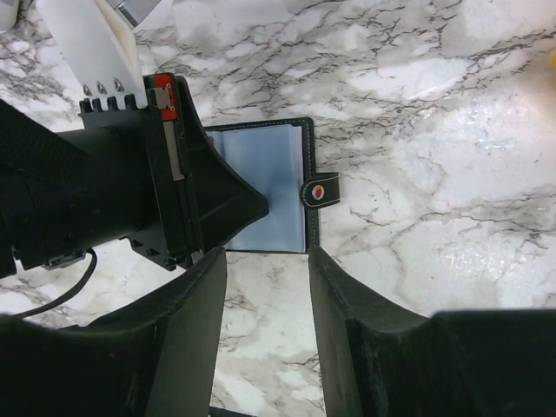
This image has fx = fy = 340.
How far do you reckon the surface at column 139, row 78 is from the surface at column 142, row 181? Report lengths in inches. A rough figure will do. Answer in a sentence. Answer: The direct distance between the surface at column 139, row 78 and the surface at column 142, row 181 works out to 2 in.
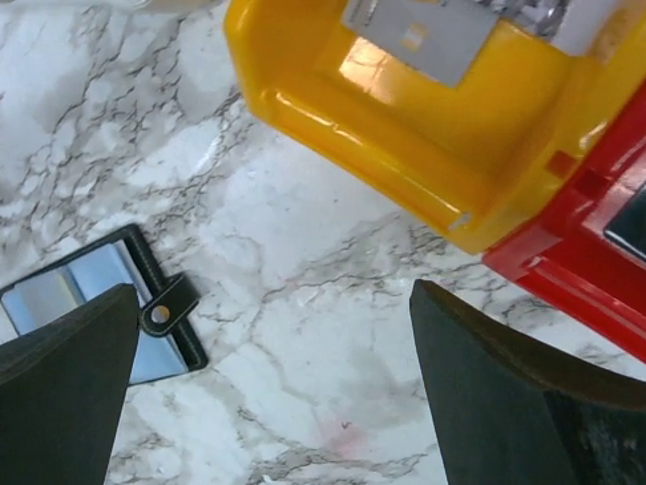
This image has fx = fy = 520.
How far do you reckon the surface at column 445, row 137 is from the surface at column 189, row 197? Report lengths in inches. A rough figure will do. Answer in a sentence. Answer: The direct distance between the surface at column 445, row 137 and the surface at column 189, row 197 works out to 6 in.
